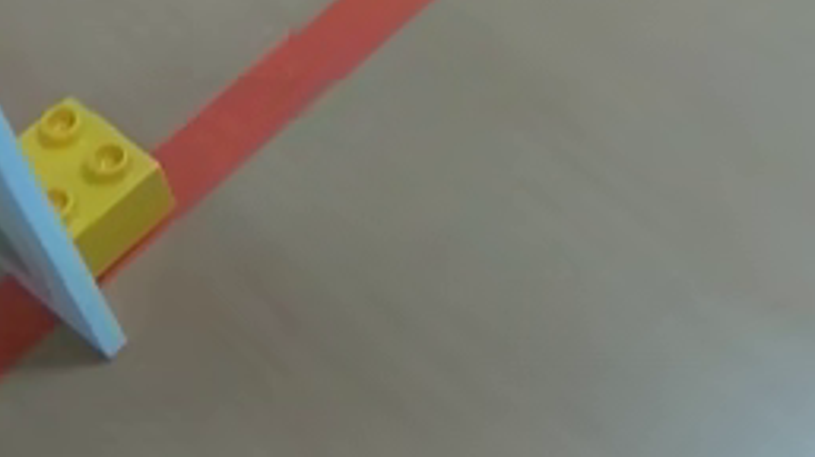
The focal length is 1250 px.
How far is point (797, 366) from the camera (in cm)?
28.8
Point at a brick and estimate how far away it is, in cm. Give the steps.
Position in the image: (93, 179)
Edge pixels: (56, 106), (138, 238)
Span in pixels = √((138 - 56)² + (238 - 106)²) = 155 px
True span ≈ 3.8 cm
Distance = focal length × true span / span in pixels = 1250 × 3.8 / 155 = 30.6 cm
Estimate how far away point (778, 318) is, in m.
0.29
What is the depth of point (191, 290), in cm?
29.9
